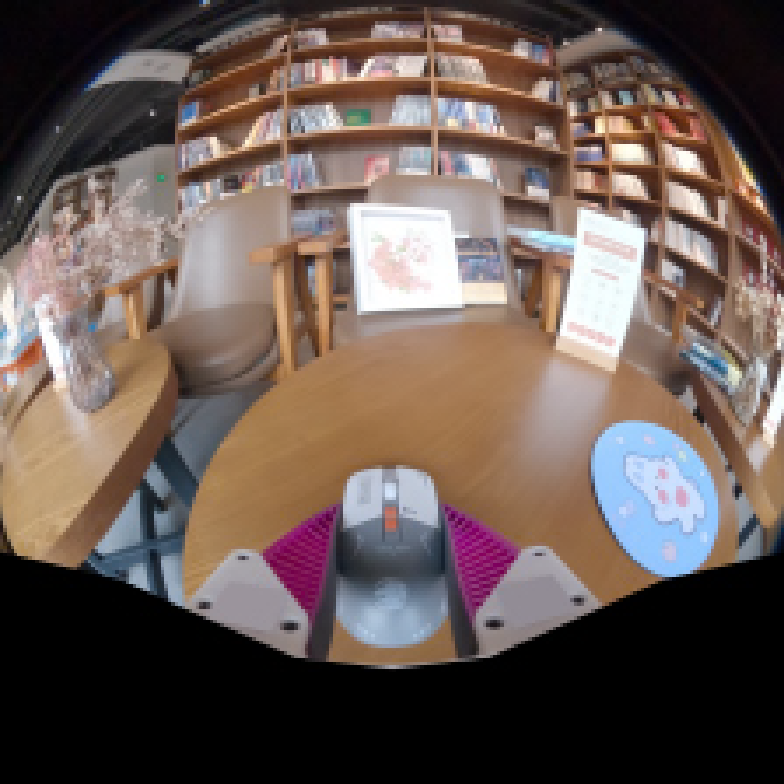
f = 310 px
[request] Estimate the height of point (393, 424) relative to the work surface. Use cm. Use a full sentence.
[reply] Point (393, 424) is 0.0 centimeters above the work surface.
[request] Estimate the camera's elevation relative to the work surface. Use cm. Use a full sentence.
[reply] The lens's height over the work surface is 19.0 centimeters.
